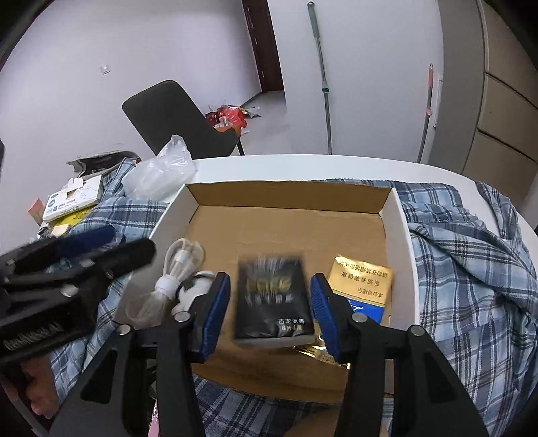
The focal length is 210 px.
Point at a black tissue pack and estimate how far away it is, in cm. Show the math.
Position in the image: (272, 299)
Edges: (236, 302), (309, 300)
Size in the image = sqrt((309 - 236)**2 + (302 - 300)**2) = 73 px
True size ~ 3.9 cm
Depth = focal length * true size / size in the image = 210 * 3.9 / 73 = 11.2 cm
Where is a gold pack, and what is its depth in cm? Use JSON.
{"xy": [361, 286], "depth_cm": 14.5}
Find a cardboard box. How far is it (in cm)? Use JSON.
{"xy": [400, 215], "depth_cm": 15.4}
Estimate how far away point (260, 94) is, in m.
3.381
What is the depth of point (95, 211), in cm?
22.4
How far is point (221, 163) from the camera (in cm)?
35.3
